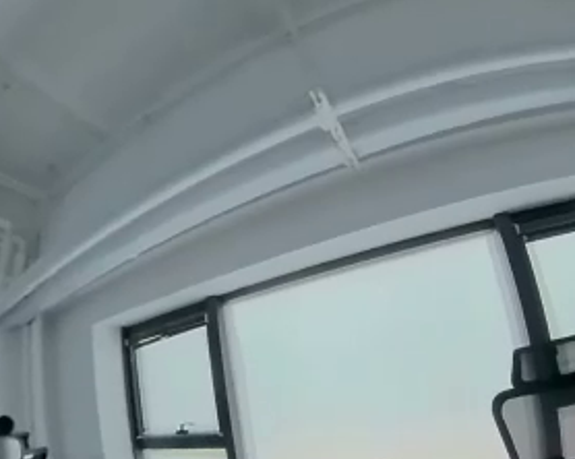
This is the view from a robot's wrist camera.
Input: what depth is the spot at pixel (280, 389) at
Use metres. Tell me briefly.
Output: The spot at pixel (280, 389) sits 1.495 metres from the camera.
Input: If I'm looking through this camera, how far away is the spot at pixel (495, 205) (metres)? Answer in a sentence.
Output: The distance between the lens and the spot at pixel (495, 205) is 1.234 metres.
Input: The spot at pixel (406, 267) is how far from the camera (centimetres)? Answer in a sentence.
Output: The z-distance from the camera to the spot at pixel (406, 267) is 148.0 centimetres.
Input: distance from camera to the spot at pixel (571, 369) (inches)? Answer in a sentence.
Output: From the viewpoint of this photo, the spot at pixel (571, 369) is 30.5 inches away.
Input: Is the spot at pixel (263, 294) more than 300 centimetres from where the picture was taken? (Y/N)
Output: N
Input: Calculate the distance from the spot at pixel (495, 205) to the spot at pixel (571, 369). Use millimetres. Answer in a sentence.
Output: The 3D distance between the spot at pixel (495, 205) and the spot at pixel (571, 369) comes to 736 millimetres.
